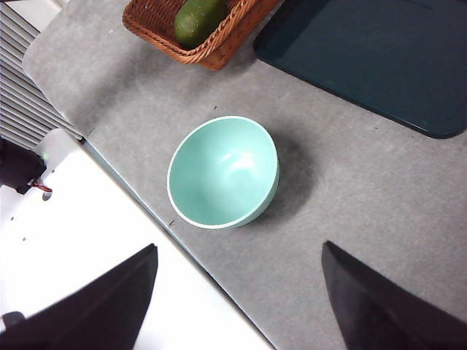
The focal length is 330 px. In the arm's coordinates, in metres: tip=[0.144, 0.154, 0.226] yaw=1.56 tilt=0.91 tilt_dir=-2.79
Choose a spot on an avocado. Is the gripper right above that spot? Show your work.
Avocado: at (195, 21)
Where the gripper would land: (334, 302)
Error right in the image ≈ -0.120 m
Error up in the image ≈ 0.327 m
Image right, in the arm's axes = (cos(yaw), sin(yaw)) = (cos(1.56), sin(1.56)) = (0.011, 1.000)
Image up, in the arm's axes = (-sin(yaw), cos(yaw)) = (-1.000, 0.011)
Move = error right · image right + error up · image up = -0.120 · (0.011, 1.000) + 0.327 · (-1.000, 0.011) = (-0.328, -0.116) m
New position = tip + move = (0.144, 0.154) + (-0.328, -0.116) = (-0.184, 0.038) m
Length of the move = √((-0.328)² + (-0.116)²) = 0.348 m
Lined up (within 0.02 m)? 0.348 ≥ 0.02, so no
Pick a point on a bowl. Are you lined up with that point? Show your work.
Bowl: at (224, 173)
Where the gripper would land: (334, 302)
Error right in the image ≈ -0.107 m
Error up in the image ≈ 0.142 m
Image right, in the arm's axes = (cos(yaw), sin(yaw)) = (cos(1.56), sin(1.56)) = (0.011, 1.000)
Image up, in the arm's axes = (-sin(yaw), cos(yaw)) = (-1.000, 0.011)
Move = error right · image right + error up · image up = -0.107 · (0.011, 1.000) + 0.142 · (-1.000, 0.011) = (-0.143, -0.105) m
New position = tip + move = (0.144, 0.154) + (-0.143, -0.105) = (0.001, 0.049) m
Length of the move = √((-0.143)² + (-0.105)²) = 0.177 m
Lined up (within 0.02 m)? 0.177 ≥ 0.02, so no
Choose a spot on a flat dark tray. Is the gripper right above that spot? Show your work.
Flat dark tray: at (372, 59)
Where the gripper would land: (334, 302)
Error right in the image ≈ 0.071 m
Error up in the image ≈ 0.245 m
Image right, in the arm's axes = (cos(yaw), sin(yaw)) = (cos(1.56), sin(1.56)) = (0.011, 1.000)
Image up, in the arm's axes = (-sin(yaw), cos(yaw)) = (-1.000, 0.011)
Move = error right · image right + error up · image up = 0.071 · (0.011, 1.000) + 0.245 · (-1.000, 0.011) = (-0.244, 0.074) m
New position = tip + move = (0.144, 0.154) + (-0.244, 0.074) = (-0.100, 0.228) m
Length of the move = √((-0.244)² + 0.074²) = 0.255 m
Lined up (within 0.02 m)? 0.255 ≥ 0.02, so no
